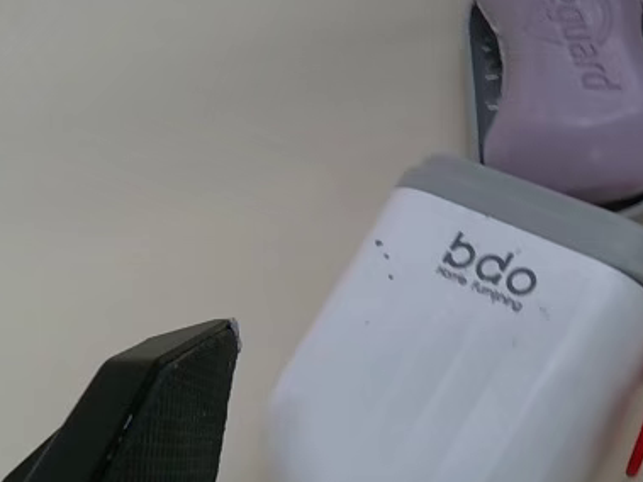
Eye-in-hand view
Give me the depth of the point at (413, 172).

Approx. 148 millimetres

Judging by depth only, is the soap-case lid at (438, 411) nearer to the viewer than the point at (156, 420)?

No

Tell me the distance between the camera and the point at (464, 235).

Approx. 133 millimetres

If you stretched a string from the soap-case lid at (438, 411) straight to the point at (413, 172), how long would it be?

Approx. 56 millimetres

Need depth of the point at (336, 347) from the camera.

Approx. 131 millimetres

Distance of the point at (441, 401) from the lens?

Approx. 116 millimetres

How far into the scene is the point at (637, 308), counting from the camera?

Approx. 117 millimetres

